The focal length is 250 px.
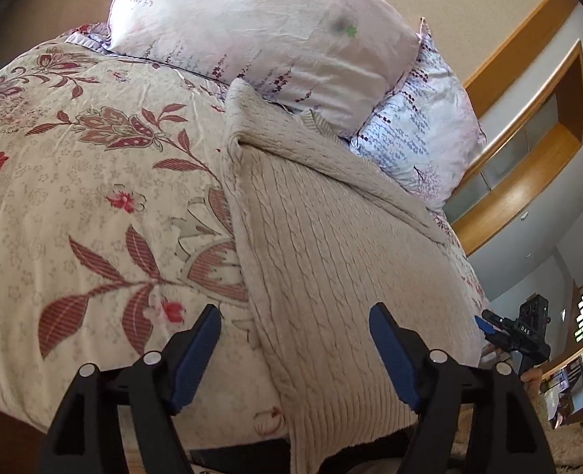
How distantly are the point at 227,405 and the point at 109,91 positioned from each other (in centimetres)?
29.6

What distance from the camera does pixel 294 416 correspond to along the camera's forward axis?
105 millimetres

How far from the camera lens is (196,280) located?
12.8cm

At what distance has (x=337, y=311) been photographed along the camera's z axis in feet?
0.545

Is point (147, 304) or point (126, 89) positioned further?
point (126, 89)

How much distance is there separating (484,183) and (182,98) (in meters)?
1.951

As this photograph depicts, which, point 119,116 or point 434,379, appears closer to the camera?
point 434,379

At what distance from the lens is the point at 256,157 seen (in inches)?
8.82

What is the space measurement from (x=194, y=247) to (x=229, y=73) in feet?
1.011

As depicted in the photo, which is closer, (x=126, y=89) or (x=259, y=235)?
(x=259, y=235)

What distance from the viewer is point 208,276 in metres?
0.134

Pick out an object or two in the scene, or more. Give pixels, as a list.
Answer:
- cable-knit sweater (337,264)

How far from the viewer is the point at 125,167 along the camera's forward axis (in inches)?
5.53

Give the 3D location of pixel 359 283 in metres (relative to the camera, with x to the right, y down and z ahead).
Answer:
(0.057, 0.039, 0.200)

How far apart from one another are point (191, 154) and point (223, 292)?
12.6 cm

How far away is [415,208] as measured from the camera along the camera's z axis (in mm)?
443

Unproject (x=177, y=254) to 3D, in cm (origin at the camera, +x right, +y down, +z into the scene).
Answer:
(-6.5, 1.0, 13.0)

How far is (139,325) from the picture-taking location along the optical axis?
3.70 inches
